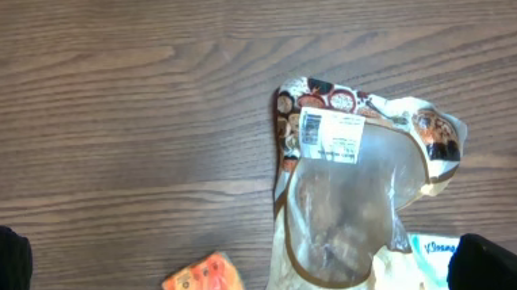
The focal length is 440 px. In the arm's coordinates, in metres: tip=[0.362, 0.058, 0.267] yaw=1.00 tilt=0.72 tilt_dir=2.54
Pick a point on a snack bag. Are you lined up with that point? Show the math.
Snack bag: pixel (357, 287)
Spot straight below the gripper: (222, 227)
Offset right in the image ≈ 0.096 m
Offset up in the image ≈ -0.039 m
Image right, in the arm's axes = (cos(yaw), sin(yaw)) = (cos(1.00), sin(1.00)) = (0.540, 0.841)
Image up, in the arm's axes = (-sin(yaw), cos(yaw)) = (-0.841, 0.540)
Move = offset right × image right + offset up × image up = 0.096 × (0.540, 0.841) + (-0.039) × (-0.841, 0.540) = (0.085, 0.060) m
New position = tip + move = (0.362, 0.058) + (0.085, 0.060) = (0.447, 0.118) m
Length of the move = √(0.085² + 0.060²) = 0.104 m
Lined up (within 0.02 m)? 0.104 ≥ 0.02, so no
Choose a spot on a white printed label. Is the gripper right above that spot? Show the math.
White printed label: pixel (330, 129)
Spot straight below the gripper: (222, 227)
Offset right in the image ≈ 0.079 m
Offset up in the image ≈ 0.072 m
Image right, in the arm's axes = (cos(yaw), sin(yaw)) = (cos(1.00), sin(1.00)) = (0.540, 0.841)
Image up, in the arm's axes = (-sin(yaw), cos(yaw)) = (-0.841, 0.540)
Move = offset right × image right + offset up × image up = 0.079 × (0.540, 0.841) + 0.072 × (-0.841, 0.540) = (-0.018, 0.105) m
New position = tip + move = (0.362, 0.058) + (-0.018, 0.105) = (0.344, 0.163) m
Length of the move = √((-0.018)² + 0.105²) = 0.107 m
Lined up (within 0.02 m)? 0.107 ≥ 0.02, so no
